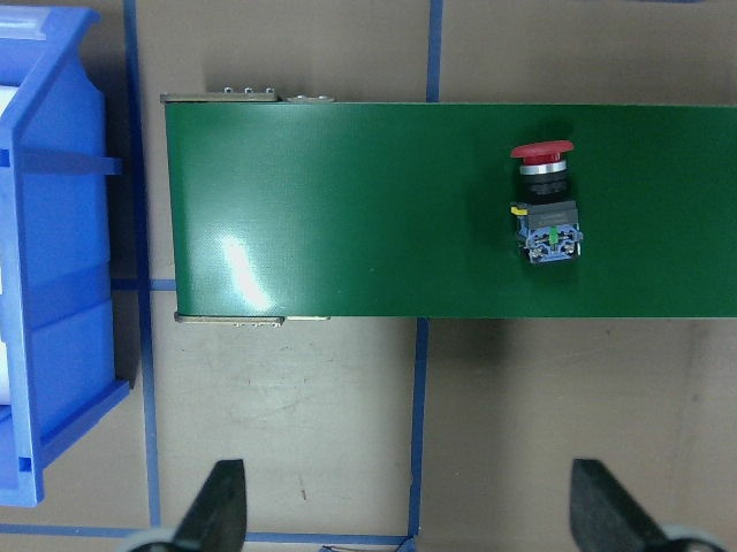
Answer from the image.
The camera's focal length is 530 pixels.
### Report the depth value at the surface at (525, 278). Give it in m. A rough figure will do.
It's roughly 0.38 m from the lens.

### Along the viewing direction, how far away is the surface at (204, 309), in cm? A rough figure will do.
It's about 39 cm away.

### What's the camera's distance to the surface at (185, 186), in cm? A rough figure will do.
The camera is 37 cm from the surface at (185, 186).

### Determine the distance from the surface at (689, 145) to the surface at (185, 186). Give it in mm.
Estimated: 349 mm.

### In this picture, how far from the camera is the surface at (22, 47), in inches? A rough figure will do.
About 14 in.

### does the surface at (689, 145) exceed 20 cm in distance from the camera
Yes

